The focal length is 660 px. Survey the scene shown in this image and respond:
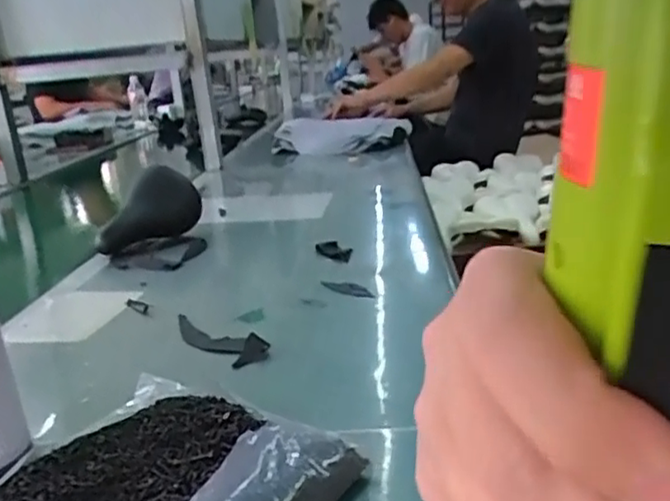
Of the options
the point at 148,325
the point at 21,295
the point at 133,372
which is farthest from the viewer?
the point at 21,295

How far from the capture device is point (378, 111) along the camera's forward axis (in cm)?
249.8

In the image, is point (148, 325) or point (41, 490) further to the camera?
point (148, 325)

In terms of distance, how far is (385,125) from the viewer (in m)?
1.869

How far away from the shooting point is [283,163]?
1923mm

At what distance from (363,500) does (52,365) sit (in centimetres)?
37.1

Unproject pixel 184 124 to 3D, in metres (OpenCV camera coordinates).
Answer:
(-0.594, -0.500, 2.585)

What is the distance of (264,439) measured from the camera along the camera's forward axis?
434mm

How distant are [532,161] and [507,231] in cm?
97.1

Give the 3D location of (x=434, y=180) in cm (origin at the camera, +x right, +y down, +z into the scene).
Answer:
(31.9, -22.4, 210.4)

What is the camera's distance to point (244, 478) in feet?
1.314

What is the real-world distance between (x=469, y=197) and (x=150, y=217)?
3.431ft

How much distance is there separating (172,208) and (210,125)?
0.577m

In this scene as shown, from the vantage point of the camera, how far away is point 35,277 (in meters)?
1.719

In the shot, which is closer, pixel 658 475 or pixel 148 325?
pixel 658 475

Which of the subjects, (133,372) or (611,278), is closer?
(611,278)

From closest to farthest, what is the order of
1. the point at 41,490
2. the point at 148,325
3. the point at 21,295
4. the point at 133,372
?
1. the point at 41,490
2. the point at 133,372
3. the point at 148,325
4. the point at 21,295

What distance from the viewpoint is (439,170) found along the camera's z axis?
85.39 inches

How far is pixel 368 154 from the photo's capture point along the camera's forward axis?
1.802m

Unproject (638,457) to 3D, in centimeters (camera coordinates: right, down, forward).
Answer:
(4.9, 3.4, 10.7)

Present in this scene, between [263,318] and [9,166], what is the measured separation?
1223 mm

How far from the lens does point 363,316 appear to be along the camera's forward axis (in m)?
0.730

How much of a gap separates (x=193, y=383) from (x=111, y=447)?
15.7 cm
